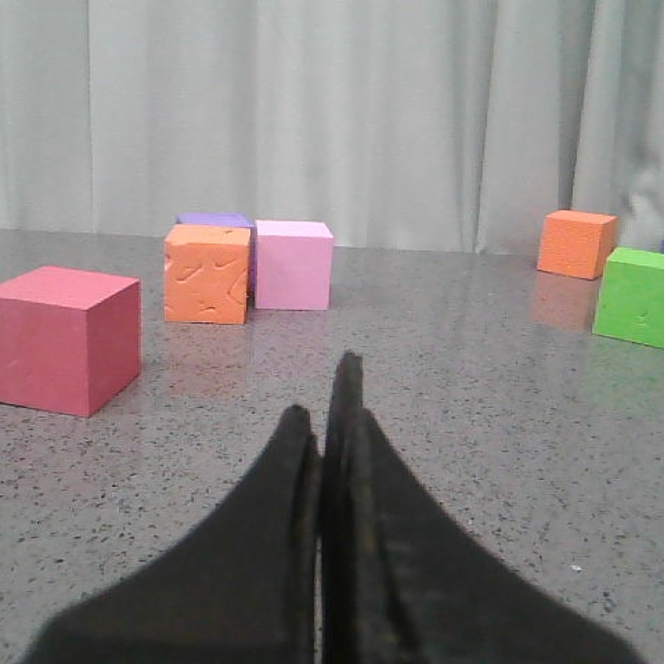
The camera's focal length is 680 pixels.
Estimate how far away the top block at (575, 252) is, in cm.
70.1
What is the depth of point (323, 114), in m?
0.753
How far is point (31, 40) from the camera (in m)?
0.719
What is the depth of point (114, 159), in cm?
75.3
